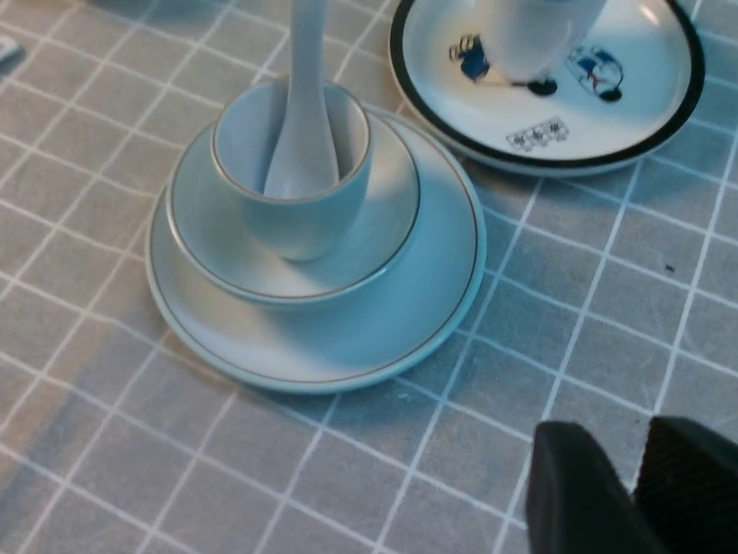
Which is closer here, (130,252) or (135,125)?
(130,252)

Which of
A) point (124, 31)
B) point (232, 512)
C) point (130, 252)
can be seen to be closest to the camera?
point (232, 512)

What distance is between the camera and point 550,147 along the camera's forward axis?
0.42 metres

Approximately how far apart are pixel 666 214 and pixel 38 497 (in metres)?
0.36

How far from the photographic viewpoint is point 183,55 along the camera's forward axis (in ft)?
1.52

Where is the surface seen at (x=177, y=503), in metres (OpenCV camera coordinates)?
(-0.089, 0.106, 0.324)

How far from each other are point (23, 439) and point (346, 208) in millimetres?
194

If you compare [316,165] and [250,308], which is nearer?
[316,165]

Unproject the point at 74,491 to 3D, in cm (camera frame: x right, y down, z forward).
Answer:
(-13.9, 10.1, 32.7)

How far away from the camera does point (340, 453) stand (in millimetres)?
336

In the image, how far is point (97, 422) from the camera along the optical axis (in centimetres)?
34.3

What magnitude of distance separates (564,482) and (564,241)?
31.9 cm

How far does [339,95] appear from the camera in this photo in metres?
0.32

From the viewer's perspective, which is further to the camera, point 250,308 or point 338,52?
point 338,52

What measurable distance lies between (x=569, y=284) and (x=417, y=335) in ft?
0.31

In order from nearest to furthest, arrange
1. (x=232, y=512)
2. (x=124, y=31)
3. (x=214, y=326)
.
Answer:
(x=232, y=512) < (x=214, y=326) < (x=124, y=31)

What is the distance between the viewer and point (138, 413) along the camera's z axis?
345 millimetres

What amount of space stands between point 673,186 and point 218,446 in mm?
296

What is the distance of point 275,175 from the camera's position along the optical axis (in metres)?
0.33

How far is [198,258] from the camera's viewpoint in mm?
334

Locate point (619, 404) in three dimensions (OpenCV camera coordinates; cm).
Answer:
(12.5, 6.4, 35.0)

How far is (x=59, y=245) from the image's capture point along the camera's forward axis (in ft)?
1.29

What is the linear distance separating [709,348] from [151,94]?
1.183 feet
